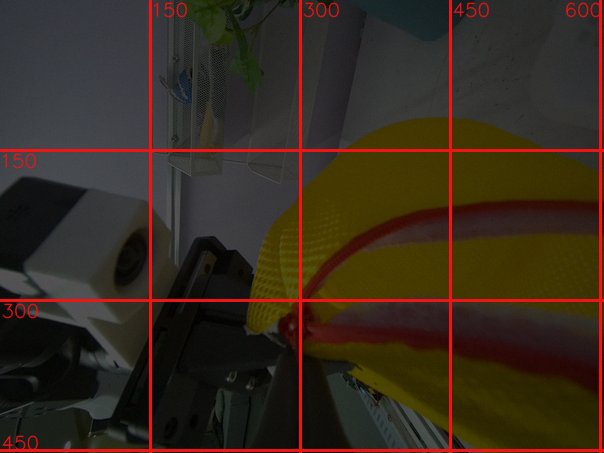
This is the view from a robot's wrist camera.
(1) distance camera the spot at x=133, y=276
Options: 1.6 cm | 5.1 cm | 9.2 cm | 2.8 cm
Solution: 9.2 cm
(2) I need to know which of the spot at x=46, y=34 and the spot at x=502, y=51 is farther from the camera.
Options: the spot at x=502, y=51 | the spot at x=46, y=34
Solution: the spot at x=46, y=34
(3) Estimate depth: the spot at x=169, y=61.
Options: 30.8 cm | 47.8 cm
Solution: 47.8 cm
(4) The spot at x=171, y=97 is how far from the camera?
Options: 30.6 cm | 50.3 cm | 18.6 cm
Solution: 50.3 cm
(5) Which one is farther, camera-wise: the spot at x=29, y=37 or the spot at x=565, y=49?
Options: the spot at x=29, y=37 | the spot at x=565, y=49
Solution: the spot at x=29, y=37
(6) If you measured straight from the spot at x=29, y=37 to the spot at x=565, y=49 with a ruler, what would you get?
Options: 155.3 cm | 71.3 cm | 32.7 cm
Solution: 71.3 cm
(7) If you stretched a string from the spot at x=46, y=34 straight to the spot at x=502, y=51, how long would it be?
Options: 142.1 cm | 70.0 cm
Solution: 70.0 cm
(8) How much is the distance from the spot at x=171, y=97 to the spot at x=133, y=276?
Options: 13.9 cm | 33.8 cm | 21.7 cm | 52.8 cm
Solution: 52.8 cm
